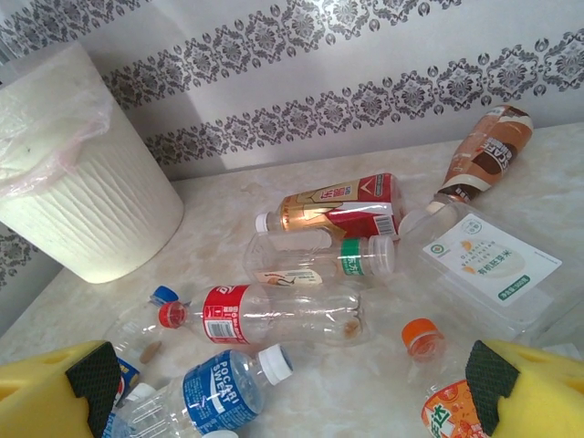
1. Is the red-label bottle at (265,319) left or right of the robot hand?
left
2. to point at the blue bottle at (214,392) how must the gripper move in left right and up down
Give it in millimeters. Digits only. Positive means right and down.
(-64, 181)
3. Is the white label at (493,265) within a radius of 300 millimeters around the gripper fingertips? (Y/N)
Y.
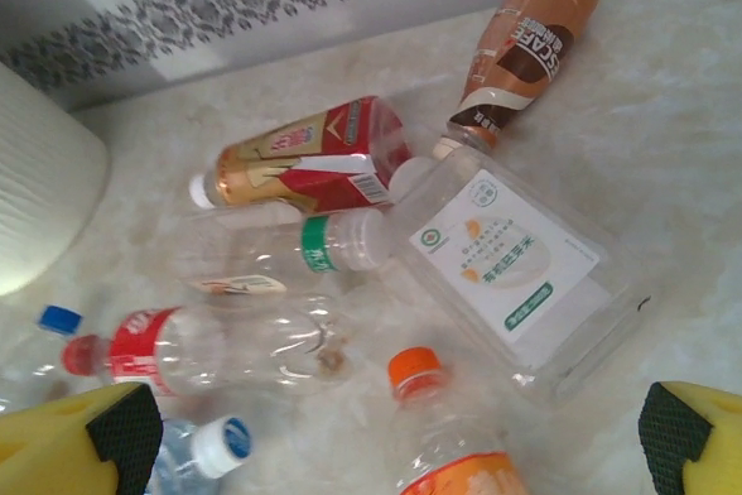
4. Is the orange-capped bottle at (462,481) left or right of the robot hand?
right
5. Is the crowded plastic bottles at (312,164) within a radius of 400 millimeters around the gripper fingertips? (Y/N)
Y.
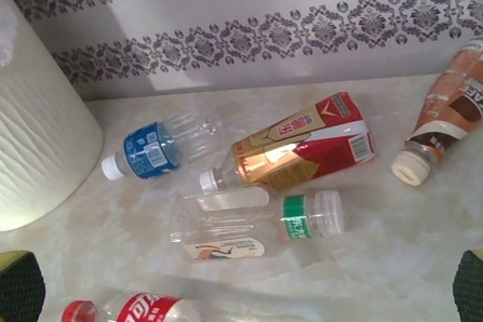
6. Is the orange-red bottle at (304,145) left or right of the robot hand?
right
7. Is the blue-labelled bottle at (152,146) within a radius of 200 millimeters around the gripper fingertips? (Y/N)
N.
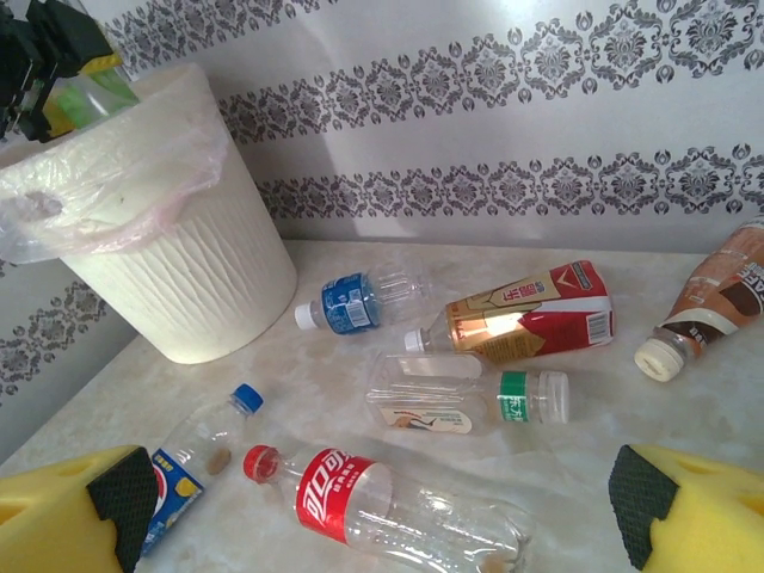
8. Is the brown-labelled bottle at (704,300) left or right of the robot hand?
right
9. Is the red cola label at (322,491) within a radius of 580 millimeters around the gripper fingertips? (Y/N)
Y.
